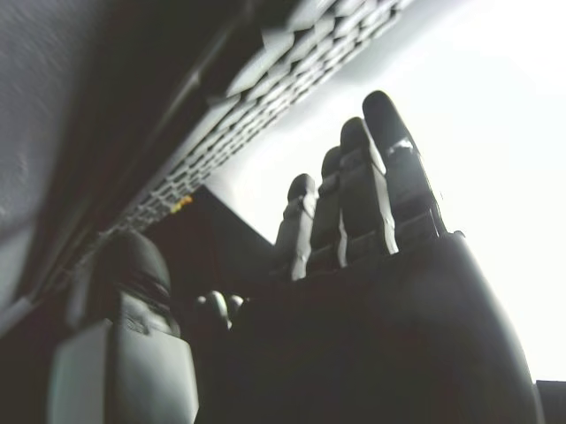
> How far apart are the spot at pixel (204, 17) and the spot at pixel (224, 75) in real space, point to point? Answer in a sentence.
They're about 1.6 cm apart.
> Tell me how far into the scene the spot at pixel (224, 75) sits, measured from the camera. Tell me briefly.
6.9 cm or so.
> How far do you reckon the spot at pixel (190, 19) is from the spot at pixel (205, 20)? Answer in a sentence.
The distance is about 0.4 cm.
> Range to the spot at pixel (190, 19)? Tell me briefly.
5.6 cm, roughly.
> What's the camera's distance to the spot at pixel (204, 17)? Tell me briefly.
About 5.4 cm.
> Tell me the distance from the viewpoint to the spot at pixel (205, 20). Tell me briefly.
Depth: 5.5 cm.
